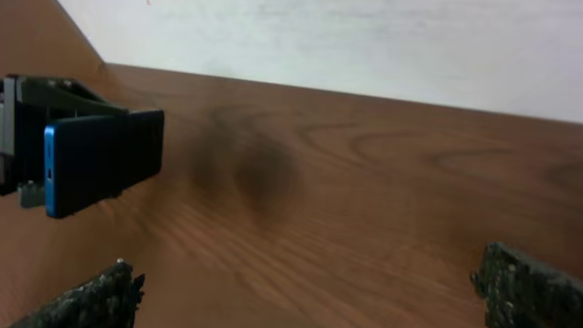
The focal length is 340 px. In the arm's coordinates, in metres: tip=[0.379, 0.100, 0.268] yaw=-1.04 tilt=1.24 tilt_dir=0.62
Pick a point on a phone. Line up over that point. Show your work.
Phone: pixel (102, 152)
Spot straight below the gripper: below the image
Error right in the image ≈ -0.186 m
Error up in the image ≈ 0.166 m
Image right, in the arm's axes = (cos(yaw), sin(yaw)) = (cos(-1.04), sin(-1.04)) = (0.506, -0.862)
Image up, in the arm's axes = (-sin(yaw), cos(yaw)) = (0.862, 0.506)
Move = error right × image right + error up × image up = -0.186 × (0.506, -0.862) + 0.166 × (0.862, 0.506) = (0.049, 0.244) m
Goal = tip + move = (0.379, 0.100) + (0.049, 0.244) = (0.428, 0.344) m
Distance to move = √(0.049² + 0.244²) = 0.249 m
Lined up to begin with (within 0.02 m)? 0.249 ≥ 0.02, so no
